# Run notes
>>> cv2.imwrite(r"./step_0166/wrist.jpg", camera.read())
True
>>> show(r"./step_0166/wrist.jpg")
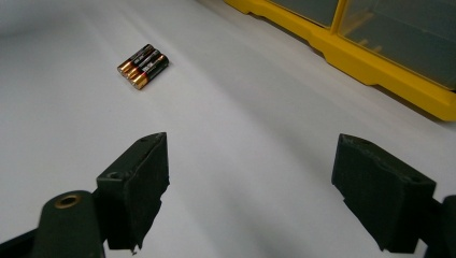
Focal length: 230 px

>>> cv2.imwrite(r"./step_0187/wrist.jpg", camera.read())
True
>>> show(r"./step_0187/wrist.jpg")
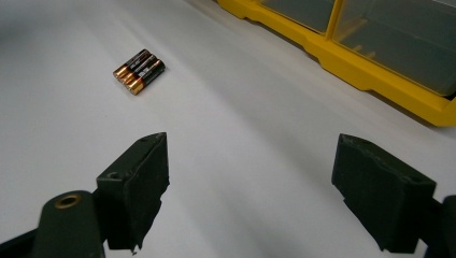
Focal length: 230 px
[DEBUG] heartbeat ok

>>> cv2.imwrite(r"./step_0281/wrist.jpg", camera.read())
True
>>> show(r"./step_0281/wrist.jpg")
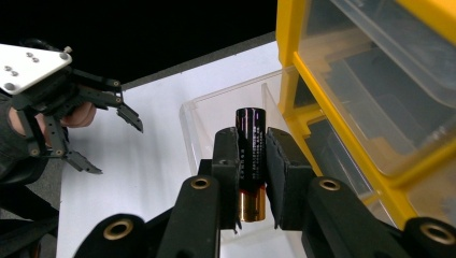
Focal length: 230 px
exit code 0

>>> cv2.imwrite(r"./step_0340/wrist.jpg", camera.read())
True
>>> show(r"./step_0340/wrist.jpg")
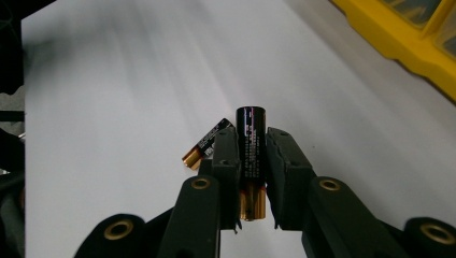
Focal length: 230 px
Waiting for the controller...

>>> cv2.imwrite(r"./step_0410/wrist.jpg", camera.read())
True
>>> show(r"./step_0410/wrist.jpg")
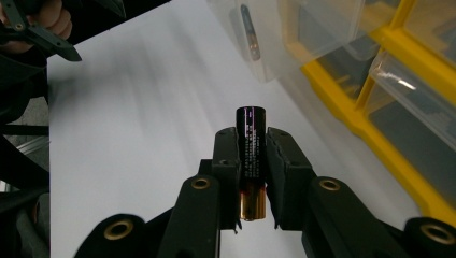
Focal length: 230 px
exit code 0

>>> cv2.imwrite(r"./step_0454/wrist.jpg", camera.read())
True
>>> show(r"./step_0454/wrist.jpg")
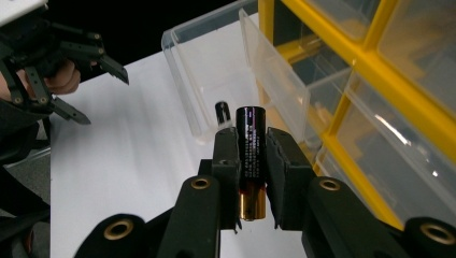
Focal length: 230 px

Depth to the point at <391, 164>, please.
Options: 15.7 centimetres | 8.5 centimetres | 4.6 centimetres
15.7 centimetres
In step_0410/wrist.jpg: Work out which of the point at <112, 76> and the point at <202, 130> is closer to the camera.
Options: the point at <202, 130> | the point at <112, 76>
the point at <202, 130>
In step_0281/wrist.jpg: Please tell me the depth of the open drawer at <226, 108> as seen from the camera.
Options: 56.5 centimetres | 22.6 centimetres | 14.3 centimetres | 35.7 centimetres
22.6 centimetres
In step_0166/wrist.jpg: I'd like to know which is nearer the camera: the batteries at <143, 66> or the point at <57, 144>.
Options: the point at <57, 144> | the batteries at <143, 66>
the point at <57, 144>
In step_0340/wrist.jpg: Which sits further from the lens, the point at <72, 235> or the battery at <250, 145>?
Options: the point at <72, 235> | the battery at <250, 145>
the point at <72, 235>
